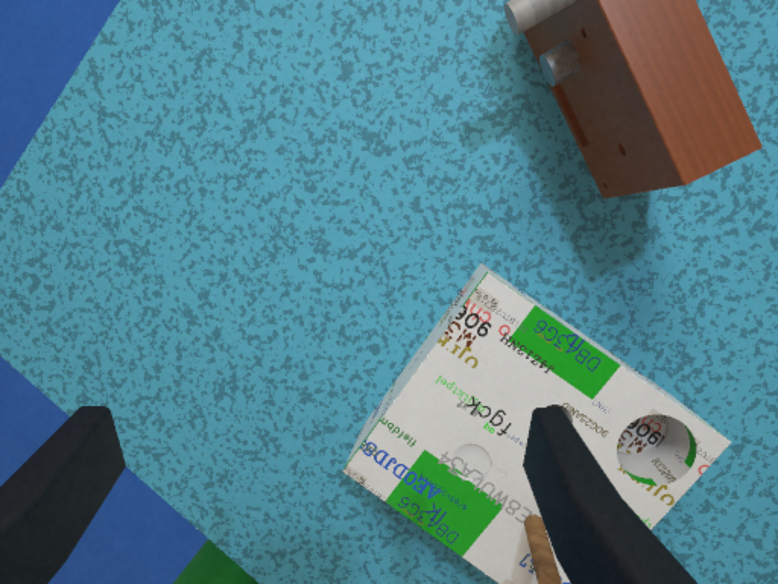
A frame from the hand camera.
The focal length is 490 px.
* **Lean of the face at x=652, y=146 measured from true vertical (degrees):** 0
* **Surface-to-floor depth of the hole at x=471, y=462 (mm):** 3
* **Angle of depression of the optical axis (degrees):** 79
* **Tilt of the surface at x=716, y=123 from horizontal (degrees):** 0
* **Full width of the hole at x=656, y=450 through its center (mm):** 36
